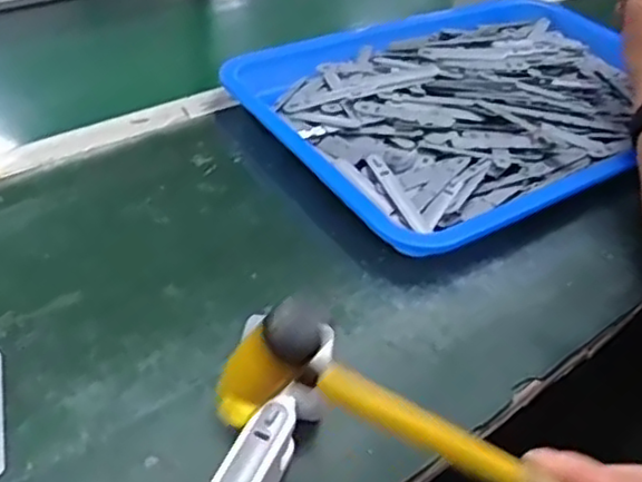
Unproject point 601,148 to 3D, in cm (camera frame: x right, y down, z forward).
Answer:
(26.7, -8.9, 69.6)

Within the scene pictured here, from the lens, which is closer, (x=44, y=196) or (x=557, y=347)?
(x=557, y=347)

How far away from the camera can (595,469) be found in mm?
314

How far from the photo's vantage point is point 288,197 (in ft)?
2.092

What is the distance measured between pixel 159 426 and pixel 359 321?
158 mm

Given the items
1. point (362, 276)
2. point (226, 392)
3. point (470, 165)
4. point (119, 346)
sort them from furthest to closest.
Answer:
point (470, 165) > point (362, 276) > point (119, 346) > point (226, 392)

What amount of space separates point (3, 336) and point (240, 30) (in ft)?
6.418

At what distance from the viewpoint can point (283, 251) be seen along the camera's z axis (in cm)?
58.5

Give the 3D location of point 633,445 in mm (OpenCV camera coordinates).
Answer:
(303, 199, 719)

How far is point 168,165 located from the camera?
65.6cm

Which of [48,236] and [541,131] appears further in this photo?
[541,131]

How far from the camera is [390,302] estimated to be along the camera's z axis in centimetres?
54.5

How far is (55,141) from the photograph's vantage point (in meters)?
0.653

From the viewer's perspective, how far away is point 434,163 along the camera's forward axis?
0.654 meters

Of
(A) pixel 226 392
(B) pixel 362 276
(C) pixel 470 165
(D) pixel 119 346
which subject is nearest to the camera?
(A) pixel 226 392

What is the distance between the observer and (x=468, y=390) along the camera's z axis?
0.492 meters

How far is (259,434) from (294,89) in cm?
44.3

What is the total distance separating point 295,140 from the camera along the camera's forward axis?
63.1 cm

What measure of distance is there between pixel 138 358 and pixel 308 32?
191.0cm

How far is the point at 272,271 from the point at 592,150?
0.339 m

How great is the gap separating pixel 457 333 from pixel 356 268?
0.308 feet

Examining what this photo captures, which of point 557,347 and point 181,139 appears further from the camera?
point 181,139

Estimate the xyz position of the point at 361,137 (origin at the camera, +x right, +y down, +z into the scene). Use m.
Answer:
(0.037, -0.096, 0.671)
